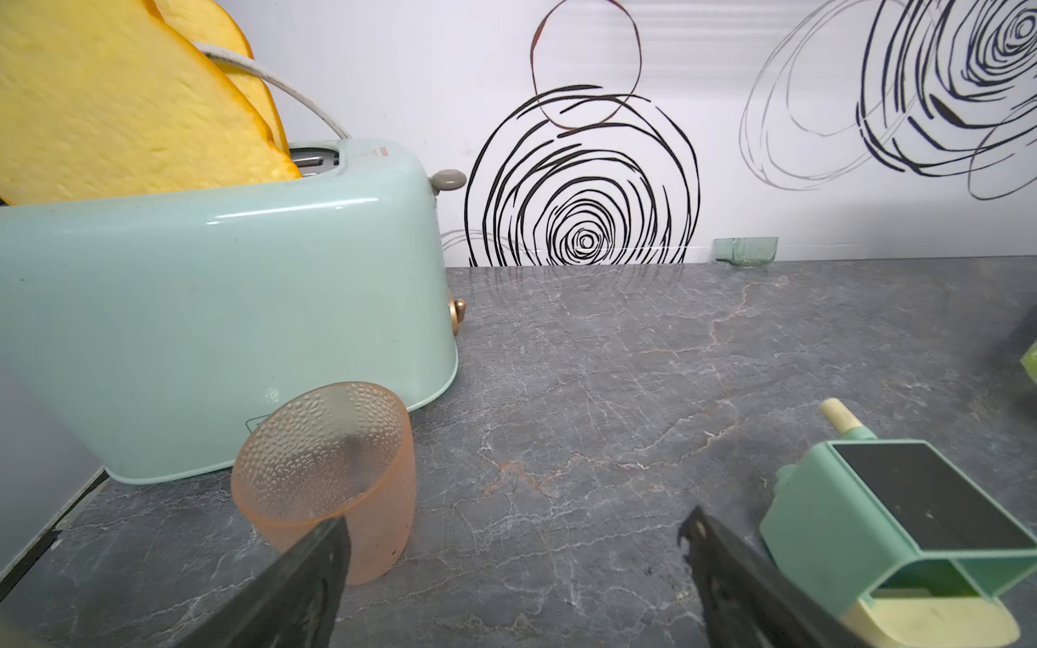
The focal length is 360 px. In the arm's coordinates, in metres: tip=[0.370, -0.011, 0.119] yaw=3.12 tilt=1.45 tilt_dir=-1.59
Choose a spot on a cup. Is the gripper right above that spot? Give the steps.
Cup: at (331, 476)
Going straight down, the gripper lands: below the picture
Gap right in the picture ~ -0.107 m
Gap up in the picture ~ 0.079 m
Picture right, in the arm's axes = (cos(yaw), sin(yaw)) = (cos(3.12), sin(3.12)) = (-1.000, 0.022)
Picture up, in the arm's axes = (-sin(yaw), cos(yaw)) = (-0.022, -1.000)
Move = gap right * picture right + gap up * picture up = -0.107 * (-1.000, 0.022) + 0.079 * (-0.022, -1.000) = (0.105, -0.081) m
New position = tip + move = (0.370, -0.011) + (0.105, -0.081) = (0.475, -0.092) m
Length of the move = sqrt(0.105**2 + (-0.081)**2) = 0.133 m
Lined up (within 0.02 m)? 0.133 >= 0.02, so no
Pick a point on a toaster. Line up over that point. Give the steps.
Toaster: at (224, 337)
Going straight down, the gripper lands: below the picture
Gap right in the picture ~ -0.151 m
Gap up in the picture ~ 0.103 m
Picture right, in the arm's axes = (cos(yaw), sin(yaw)) = (cos(3.12), sin(3.12)) = (-1.000, 0.022)
Picture up, in the arm's axes = (-sin(yaw), cos(yaw)) = (-0.022, -1.000)
Move = gap right * picture right + gap up * picture up = -0.151 * (-1.000, 0.022) + 0.103 * (-0.022, -1.000) = (0.149, -0.106) m
New position = tip + move = (0.370, -0.011) + (0.149, -0.106) = (0.519, -0.117) m
Length of the move = sqrt(0.149**2 + (-0.106)**2) = 0.183 m
Lined up before moving (within 0.02 m)? 0.183 >= 0.02, so no
